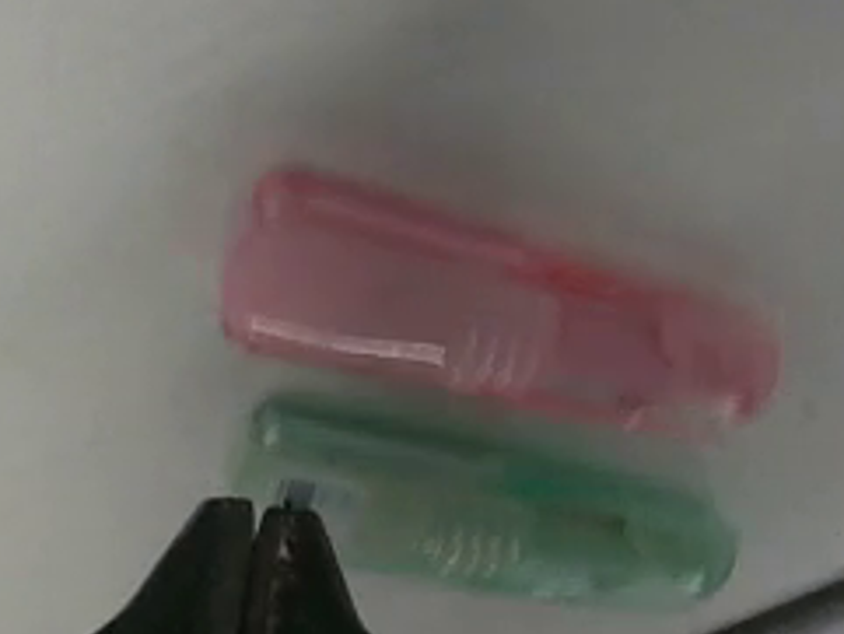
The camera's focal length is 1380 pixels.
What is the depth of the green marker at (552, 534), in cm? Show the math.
True size ≈ 8.4 cm
Edges: (239, 456), (724, 578)
Size in pixels = √((724 - 239)² + (578 - 456)²) = 500 px
Depth = focal length × true size / size in pixels = 1380 × 8.4 / 500 = 23.2 cm
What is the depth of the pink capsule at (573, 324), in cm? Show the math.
True size ≈ 8.4 cm
Edges: (233, 250), (777, 369)
Size in pixels = √((777 - 233)² + (369 - 250)²) = 557 px
Depth = focal length × true size / size in pixels = 1380 × 8.4 / 557 = 20.8 cm
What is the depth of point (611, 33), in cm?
18.7
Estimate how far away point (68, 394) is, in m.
0.221
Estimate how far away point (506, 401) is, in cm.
20.8
